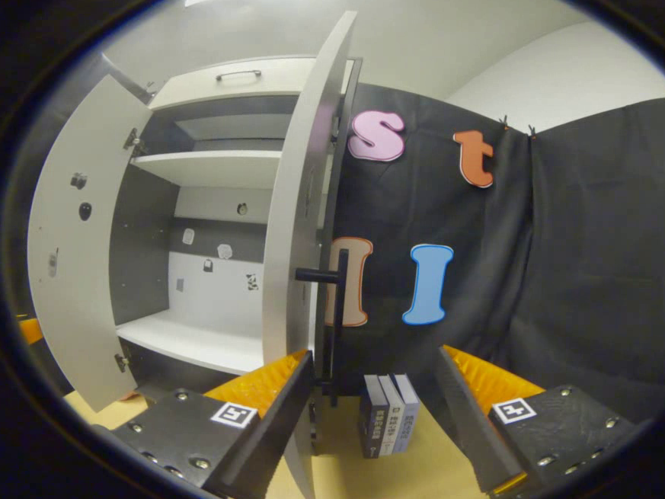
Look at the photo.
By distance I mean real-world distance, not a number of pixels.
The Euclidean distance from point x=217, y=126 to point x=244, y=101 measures 6.9 in.
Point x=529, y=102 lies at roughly 27.0 in from the camera.
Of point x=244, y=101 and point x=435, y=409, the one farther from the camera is point x=435, y=409.
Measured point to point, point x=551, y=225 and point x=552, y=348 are 19.3 in apart.
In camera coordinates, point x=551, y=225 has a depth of 23.2 in.
